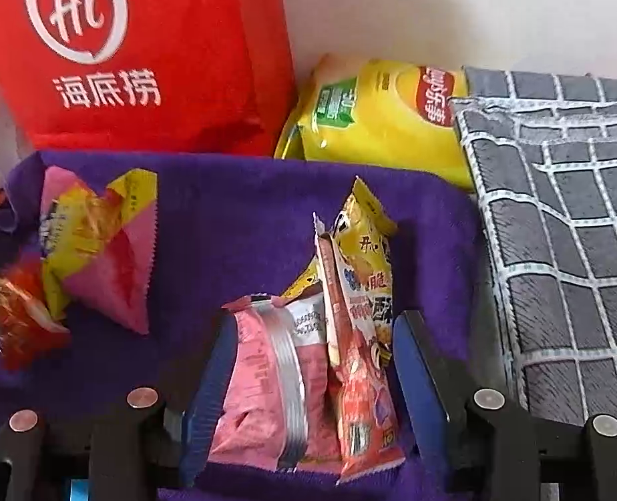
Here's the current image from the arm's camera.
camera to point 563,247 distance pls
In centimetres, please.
19.9
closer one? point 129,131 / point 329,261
point 329,261
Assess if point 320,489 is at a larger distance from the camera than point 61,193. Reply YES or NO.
NO
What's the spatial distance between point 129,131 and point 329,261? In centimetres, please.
18.8
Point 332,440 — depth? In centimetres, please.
16.8
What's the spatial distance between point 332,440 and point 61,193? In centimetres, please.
20.5
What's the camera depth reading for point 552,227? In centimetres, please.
19.9
